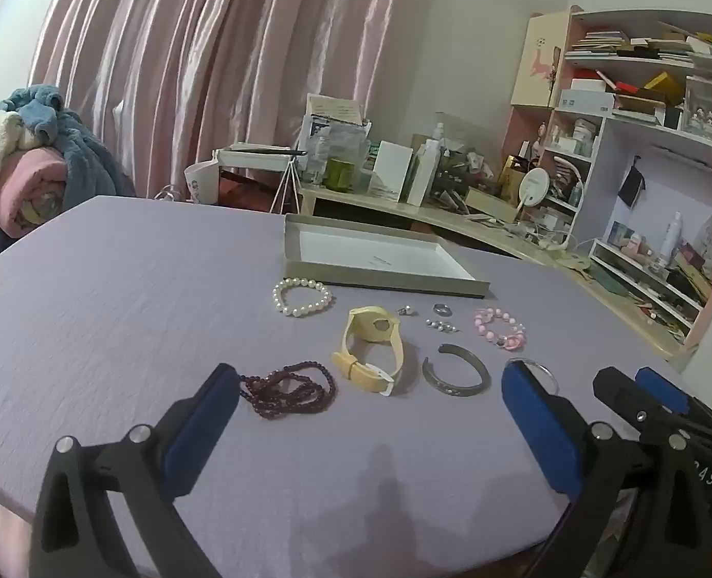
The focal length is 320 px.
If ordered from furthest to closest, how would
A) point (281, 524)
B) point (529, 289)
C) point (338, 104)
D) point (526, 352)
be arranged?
point (338, 104) > point (529, 289) > point (526, 352) > point (281, 524)

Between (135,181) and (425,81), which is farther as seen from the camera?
(425,81)

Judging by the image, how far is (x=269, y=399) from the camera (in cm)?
21.4

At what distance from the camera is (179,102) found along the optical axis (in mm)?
883

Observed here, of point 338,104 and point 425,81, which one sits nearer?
point 338,104

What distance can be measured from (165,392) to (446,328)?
0.297 metres

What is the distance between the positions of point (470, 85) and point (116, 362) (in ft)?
5.061

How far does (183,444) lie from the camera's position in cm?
6.8

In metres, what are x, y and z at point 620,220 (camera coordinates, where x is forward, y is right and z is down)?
(0.902, 1.040, -0.263)

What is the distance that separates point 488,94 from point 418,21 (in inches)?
18.81

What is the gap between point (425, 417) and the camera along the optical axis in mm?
233

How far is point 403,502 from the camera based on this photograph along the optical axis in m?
0.164

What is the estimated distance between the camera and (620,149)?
0.802 m

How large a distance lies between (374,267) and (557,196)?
99.7 cm

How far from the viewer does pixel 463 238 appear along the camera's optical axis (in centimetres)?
99.4

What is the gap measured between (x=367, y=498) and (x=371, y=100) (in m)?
1.239

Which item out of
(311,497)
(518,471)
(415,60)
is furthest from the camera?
(415,60)

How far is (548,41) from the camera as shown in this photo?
2.935ft

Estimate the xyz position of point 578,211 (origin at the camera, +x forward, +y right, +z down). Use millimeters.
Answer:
(902, 791, -272)

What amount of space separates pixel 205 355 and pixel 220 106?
3.682 feet

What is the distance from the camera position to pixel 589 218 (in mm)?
922

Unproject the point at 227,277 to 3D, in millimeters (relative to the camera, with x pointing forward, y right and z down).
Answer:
(353, -152, -13)

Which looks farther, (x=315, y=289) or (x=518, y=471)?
(x=315, y=289)
